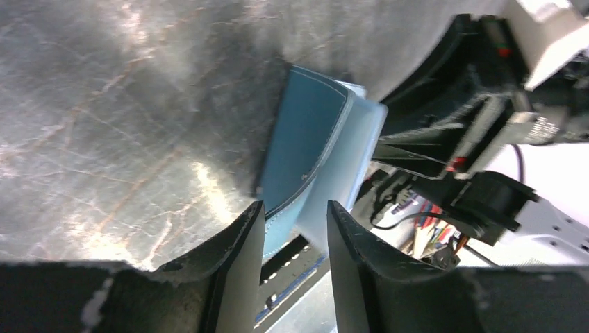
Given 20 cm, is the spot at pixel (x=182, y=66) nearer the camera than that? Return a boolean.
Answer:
true
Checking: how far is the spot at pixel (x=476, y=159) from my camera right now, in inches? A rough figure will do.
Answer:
8 in
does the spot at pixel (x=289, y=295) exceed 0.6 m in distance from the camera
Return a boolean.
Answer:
false
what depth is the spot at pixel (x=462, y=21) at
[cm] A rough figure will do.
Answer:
18 cm
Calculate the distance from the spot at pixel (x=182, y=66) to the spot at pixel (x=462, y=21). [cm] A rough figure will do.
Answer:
16 cm
